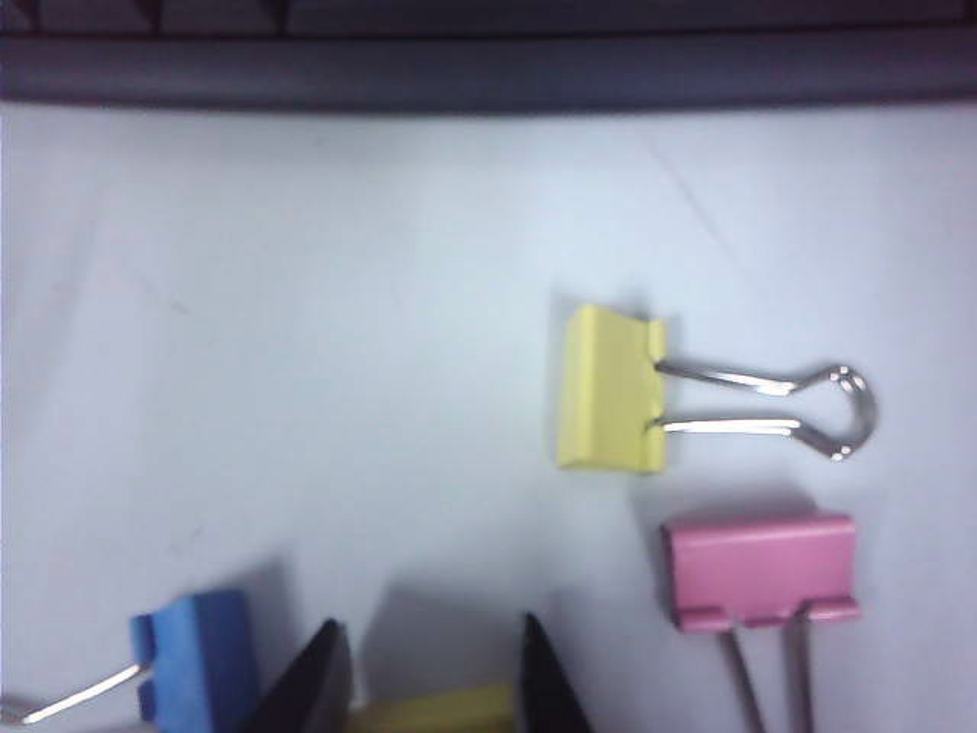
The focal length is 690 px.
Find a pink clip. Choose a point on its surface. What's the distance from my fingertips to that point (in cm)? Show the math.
Where the fingertips would meet: pixel (433, 646), depth ≈ 9.5 cm
Pink clip: pixel (754, 571), depth ≈ 9.3 cm
Forward = object depth − fingertip depth = 9.3 − 9.5 = -0.2 cm
Right of the fingertips ≈ 4.3 cm
Down from the fingertips ≈ -1.1 cm
Total distance = √(forward² + right² + down²) = √((-0.2)² + 4.3² + (-1.1)²) = 4.4 cm
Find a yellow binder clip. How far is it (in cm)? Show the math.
Pixel: (615, 423)
Opposite edges: (564, 384), (874, 406)
Span in pixels = √((874 − 564)² + (406 − 384)²) = 311 px
True span ≈ 4.6 cm
Depth = focal length × true span / span in pixels = 690 × 4.6 / 311 = 10.2 cm
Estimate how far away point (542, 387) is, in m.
0.109
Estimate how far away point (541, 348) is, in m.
0.110
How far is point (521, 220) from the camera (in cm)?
11.5
